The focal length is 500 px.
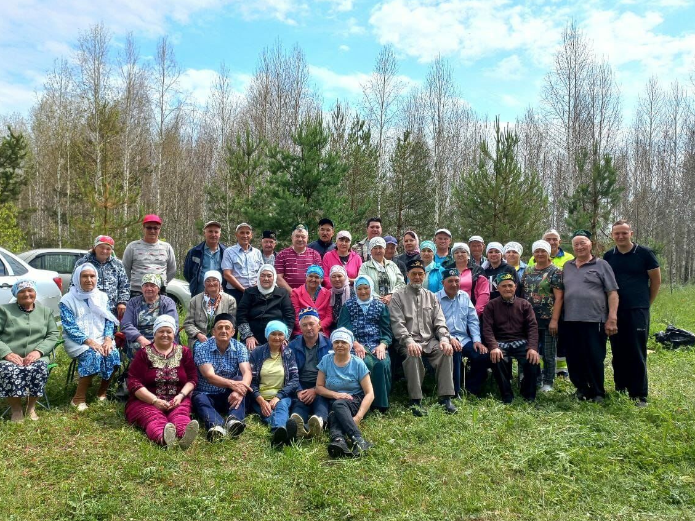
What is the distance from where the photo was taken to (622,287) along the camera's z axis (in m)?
5.44

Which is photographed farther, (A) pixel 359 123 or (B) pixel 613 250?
(A) pixel 359 123

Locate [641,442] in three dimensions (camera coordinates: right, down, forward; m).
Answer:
(2.40, 1.49, 4.12)

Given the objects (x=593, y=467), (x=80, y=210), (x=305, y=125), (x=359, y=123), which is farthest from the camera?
(x=80, y=210)

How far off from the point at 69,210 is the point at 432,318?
22730 mm

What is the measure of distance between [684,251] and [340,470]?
114 ft

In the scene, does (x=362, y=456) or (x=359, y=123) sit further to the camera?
(x=359, y=123)

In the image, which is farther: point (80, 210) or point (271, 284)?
point (80, 210)

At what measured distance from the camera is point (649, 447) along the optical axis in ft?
13.3

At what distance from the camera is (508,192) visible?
13912mm

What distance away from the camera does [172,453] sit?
4021mm

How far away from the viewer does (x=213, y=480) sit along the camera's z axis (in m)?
3.58

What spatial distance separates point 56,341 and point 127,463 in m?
1.92

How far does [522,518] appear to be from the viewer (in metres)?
3.18

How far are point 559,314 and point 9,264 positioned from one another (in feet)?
25.2

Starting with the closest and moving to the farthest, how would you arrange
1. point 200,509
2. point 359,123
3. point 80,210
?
point 200,509 → point 359,123 → point 80,210

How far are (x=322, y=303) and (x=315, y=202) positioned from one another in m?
6.04

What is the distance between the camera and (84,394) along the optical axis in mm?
5063

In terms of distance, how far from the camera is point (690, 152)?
31.2 metres

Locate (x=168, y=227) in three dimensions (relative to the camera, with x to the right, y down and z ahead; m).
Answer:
(-10.96, -2.00, 30.02)

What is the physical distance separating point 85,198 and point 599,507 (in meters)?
16.7

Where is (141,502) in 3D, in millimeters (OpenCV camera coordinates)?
(-1400, 1642, 3312)

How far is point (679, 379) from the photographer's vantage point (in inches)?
251
